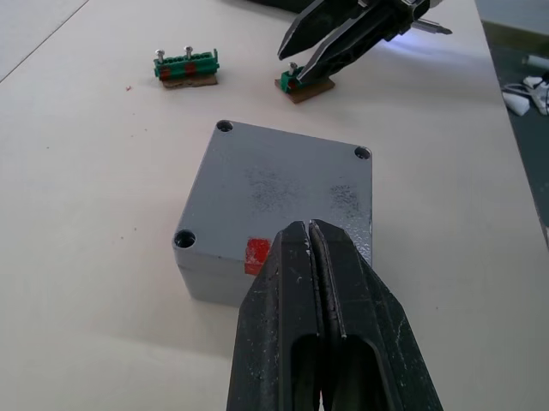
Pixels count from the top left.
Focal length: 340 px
How much more depth does point (57, 40) have than point (352, 20)? (Unit: mm) Just the number.
44
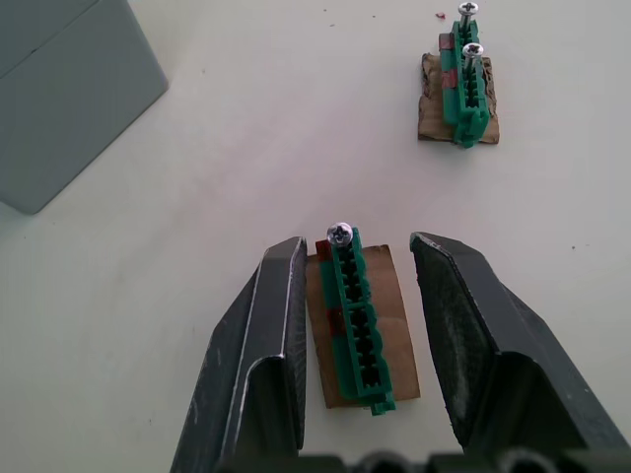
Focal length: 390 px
How much more depth does point (378, 129) have than point (150, 431)? (Unit: mm) Just the number.
37
